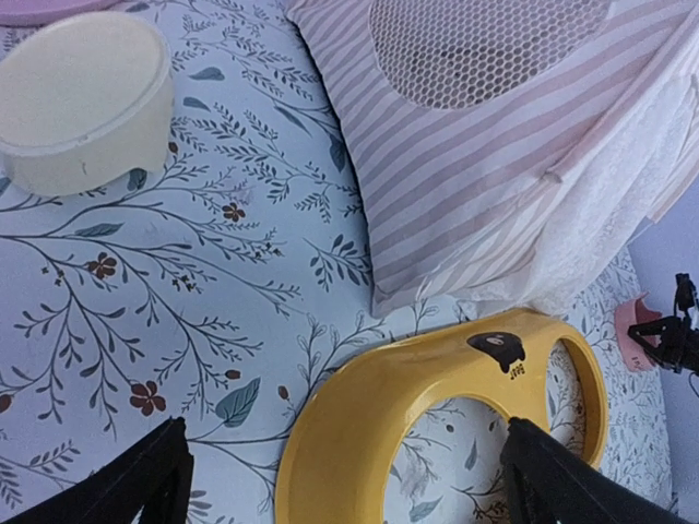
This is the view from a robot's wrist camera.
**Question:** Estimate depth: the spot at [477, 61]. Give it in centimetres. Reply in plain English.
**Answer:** The spot at [477, 61] sits 20.1 cm from the camera.

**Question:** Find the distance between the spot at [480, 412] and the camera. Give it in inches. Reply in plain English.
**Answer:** The spot at [480, 412] has a depth from the camera of 10.6 in.

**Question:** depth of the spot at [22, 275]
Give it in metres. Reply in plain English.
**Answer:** Seen from the camera, the spot at [22, 275] lies at a depth of 0.148 m.

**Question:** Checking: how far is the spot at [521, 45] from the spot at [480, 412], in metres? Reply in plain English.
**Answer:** The estimated distance from the spot at [480, 412] to the spot at [521, 45] is 0.268 m.

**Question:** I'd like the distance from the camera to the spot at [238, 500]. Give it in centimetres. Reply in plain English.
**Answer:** The spot at [238, 500] lies at roughly 16.2 cm from the camera.

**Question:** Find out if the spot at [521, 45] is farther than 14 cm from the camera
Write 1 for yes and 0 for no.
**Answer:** 1

